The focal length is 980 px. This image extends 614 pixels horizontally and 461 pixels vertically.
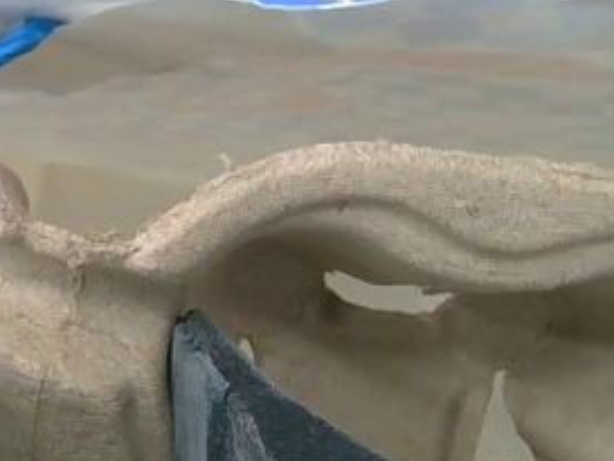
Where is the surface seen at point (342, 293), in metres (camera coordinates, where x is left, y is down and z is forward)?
(-0.005, 0.011, 0.174)

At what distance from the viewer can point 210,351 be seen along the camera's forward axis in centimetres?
12.1

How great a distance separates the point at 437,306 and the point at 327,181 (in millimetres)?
57

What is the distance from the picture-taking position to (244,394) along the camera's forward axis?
10.8 centimetres

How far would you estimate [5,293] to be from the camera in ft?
0.44

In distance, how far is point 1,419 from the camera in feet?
0.44

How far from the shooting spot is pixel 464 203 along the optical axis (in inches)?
5.23

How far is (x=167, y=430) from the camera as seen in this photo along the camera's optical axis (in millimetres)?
137

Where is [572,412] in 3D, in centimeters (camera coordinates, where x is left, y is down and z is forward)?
(-4.2, 3.0, 17.6)

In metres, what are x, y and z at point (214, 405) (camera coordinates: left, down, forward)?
(0.010, 0.019, 0.106)

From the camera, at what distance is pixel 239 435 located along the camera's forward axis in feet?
0.32

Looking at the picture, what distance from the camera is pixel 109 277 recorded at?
0.13 m

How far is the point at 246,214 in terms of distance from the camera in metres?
0.13
